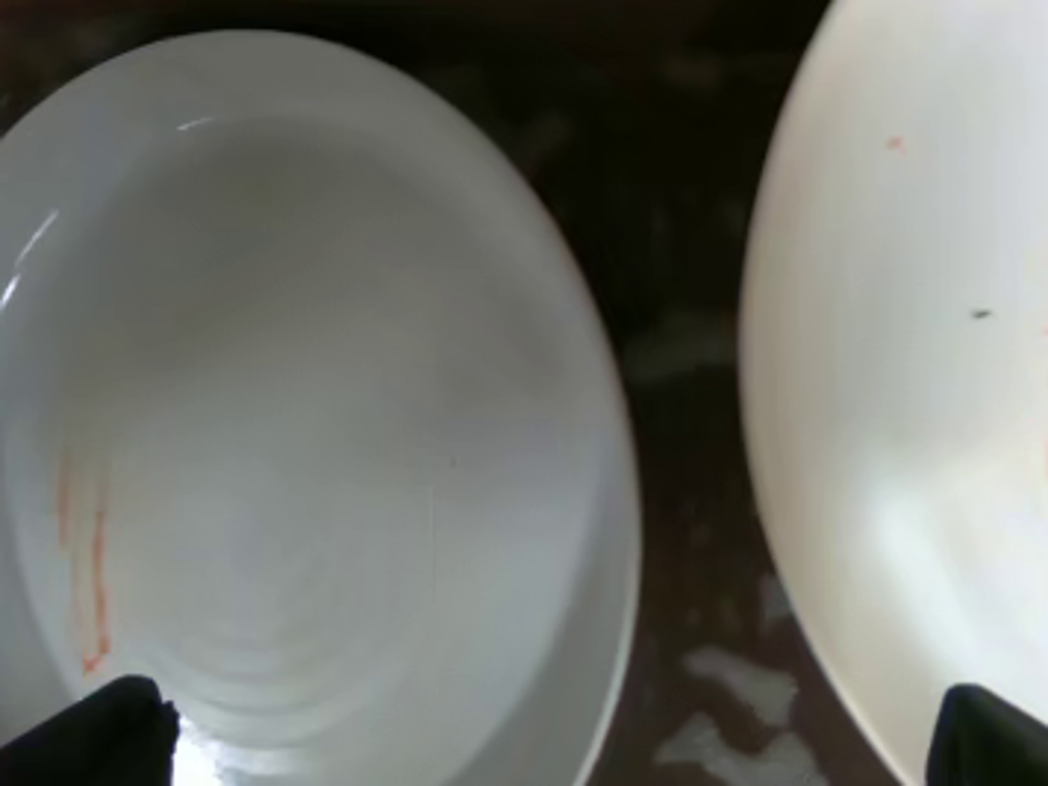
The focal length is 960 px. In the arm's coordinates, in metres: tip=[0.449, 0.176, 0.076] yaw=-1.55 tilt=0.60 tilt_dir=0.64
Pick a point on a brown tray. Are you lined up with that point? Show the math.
Brown tray: at (622, 69)
Going straight down, the gripper lands at: (712, 599)
Gap right in the image ≈ -0.017 m
Gap up in the image ≈ 0.097 m
Image right, in the arm's axes = (cos(yaw), sin(yaw)) = (cos(-1.55), sin(-1.55)) = (0.021, -1.000)
Image up, in the arm's axes = (-sin(yaw), cos(yaw)) = (1.000, 0.021)
Move = gap right × image right + gap up × image up = -0.017 × (0.021, -1.000) + 0.097 × (1.000, 0.021) = (0.097, 0.019) m
Target = tip + move = (0.449, 0.176) + (0.097, 0.019) = (0.546, 0.195) m
Length of the move = √(0.097² + 0.019²) = 0.099 m
Lined up (within 0.02 m)? 0.099 ≥ 0.02, so no
